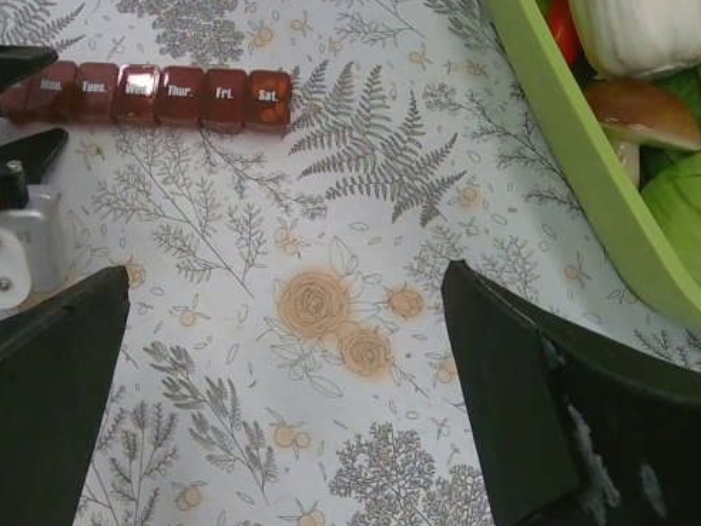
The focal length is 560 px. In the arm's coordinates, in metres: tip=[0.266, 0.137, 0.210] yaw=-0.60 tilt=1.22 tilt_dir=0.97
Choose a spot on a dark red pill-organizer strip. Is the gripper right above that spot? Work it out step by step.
Dark red pill-organizer strip: at (222, 100)
Going straight down, the gripper lands at: (290, 352)
Error right in the image ≈ -0.043 m
Error up in the image ≈ 0.153 m
Image right, in the arm's axes = (cos(yaw), sin(yaw)) = (cos(-0.60), sin(-0.60)) = (0.825, -0.565)
Image up, in the arm's axes = (-sin(yaw), cos(yaw)) = (0.565, 0.825)
Move = error right × image right + error up × image up = -0.043 × (0.825, -0.565) + 0.153 × (0.565, 0.825) = (0.051, 0.151) m
New position = tip + move = (0.266, 0.137) + (0.051, 0.151) = (0.317, 0.288) m
Distance to move = √(0.051² + 0.151²) = 0.159 m
Lined up (within 0.02 m)? 0.159 ≥ 0.02, so no
